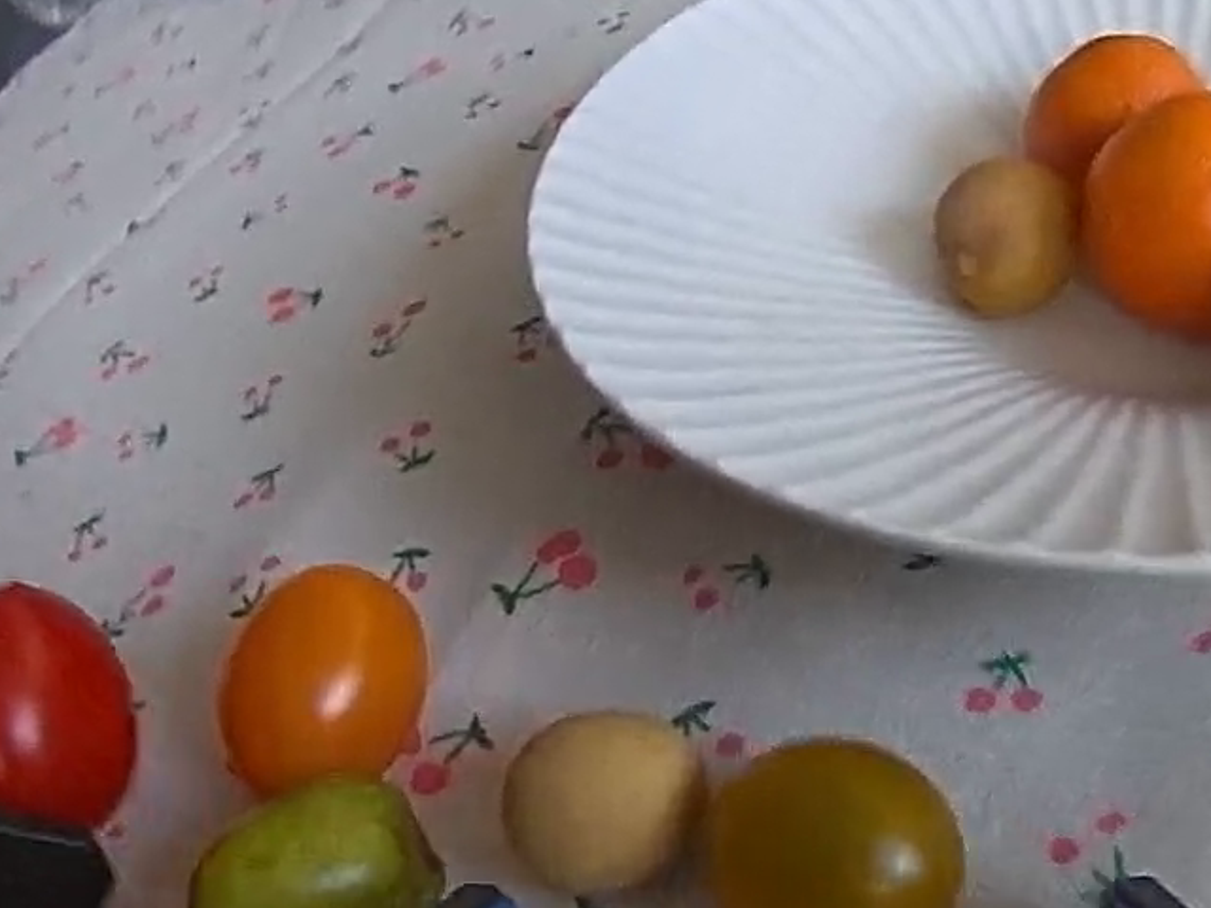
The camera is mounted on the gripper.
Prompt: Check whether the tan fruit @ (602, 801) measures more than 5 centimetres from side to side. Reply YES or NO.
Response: NO

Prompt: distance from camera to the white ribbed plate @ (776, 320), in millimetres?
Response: 230 millimetres

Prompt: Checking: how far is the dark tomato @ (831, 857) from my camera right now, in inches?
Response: 6.4 inches

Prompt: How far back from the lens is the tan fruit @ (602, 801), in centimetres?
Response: 17.6 centimetres

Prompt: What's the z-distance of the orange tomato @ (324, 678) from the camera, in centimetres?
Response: 19.3 centimetres

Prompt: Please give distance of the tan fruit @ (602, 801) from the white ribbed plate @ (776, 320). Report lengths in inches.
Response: 3.6 inches

